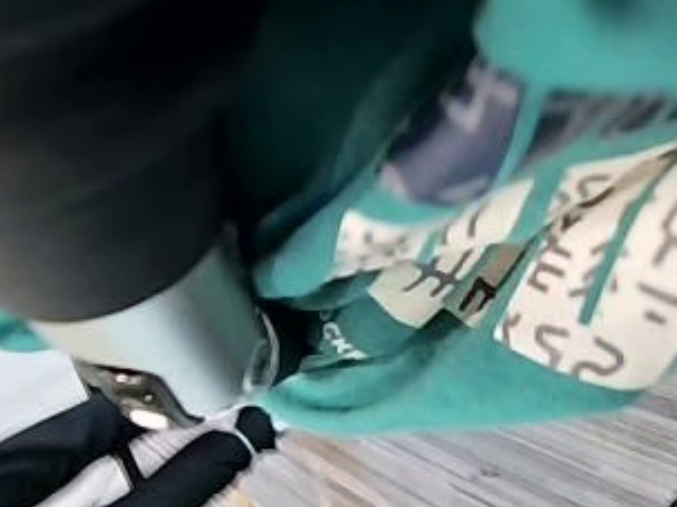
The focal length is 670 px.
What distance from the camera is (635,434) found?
1.202 m

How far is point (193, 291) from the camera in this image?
0.346 ft

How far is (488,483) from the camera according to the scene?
4.953 feet

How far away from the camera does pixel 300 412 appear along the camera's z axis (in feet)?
0.480

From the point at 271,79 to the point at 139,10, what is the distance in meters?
0.039

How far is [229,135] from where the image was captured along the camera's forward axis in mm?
109

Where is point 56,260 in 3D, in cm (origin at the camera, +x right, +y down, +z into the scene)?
(-3.6, 0.1, 8.7)

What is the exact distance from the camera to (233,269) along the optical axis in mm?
110

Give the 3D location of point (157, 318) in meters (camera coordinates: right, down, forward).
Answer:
(-0.028, 0.010, 0.105)

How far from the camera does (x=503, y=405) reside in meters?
0.120

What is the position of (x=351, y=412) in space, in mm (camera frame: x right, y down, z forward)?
(3, 33, 140)

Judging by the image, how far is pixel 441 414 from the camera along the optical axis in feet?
0.422

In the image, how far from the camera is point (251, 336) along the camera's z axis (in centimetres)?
12.3
